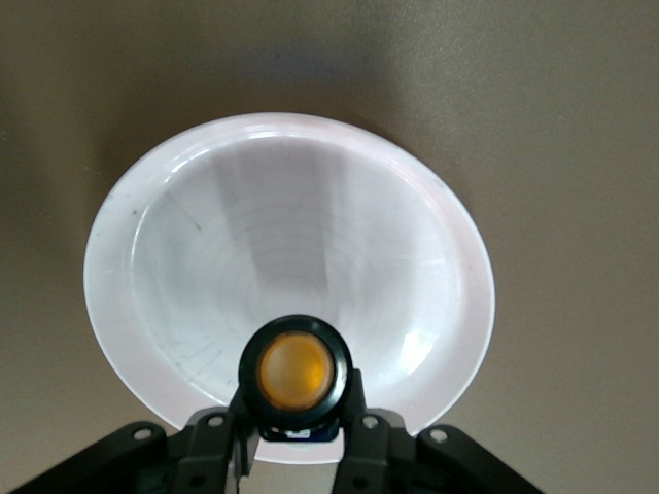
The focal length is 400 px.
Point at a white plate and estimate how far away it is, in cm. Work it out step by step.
Pixel: (257, 218)
Edge pixels: (84, 267), (491, 276)
Span in pixels = √((491 - 84)² + (276 - 267)²) = 407 px
Actual span ≈ 17.6 cm
Depth = focal length × actual span / span in pixels = 400 × 17.6 / 407 = 17.3 cm
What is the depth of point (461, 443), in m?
0.106
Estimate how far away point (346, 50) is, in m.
0.150
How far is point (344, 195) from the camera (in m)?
0.168
